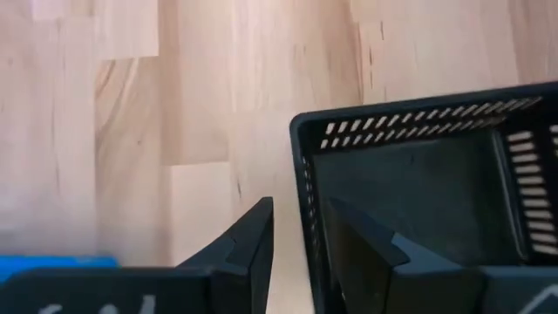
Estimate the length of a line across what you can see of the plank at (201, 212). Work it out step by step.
Actual span ≈ 4.1 cm
Edges: (170, 214), (232, 212)
Span in the image = √((232 - 170)² + (214 - 212)²) = 62 px
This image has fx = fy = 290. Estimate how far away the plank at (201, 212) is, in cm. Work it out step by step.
Depth = focal length · actual span / span in the image = 290 · 4.1 / 62 = 19.2 cm
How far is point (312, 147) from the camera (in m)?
0.177
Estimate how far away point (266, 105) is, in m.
0.196
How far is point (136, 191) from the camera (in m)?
0.189
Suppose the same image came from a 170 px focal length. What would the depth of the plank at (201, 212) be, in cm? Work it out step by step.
Depth = focal length · actual span / span in the image = 170 · 4.1 / 62 = 11.2 cm
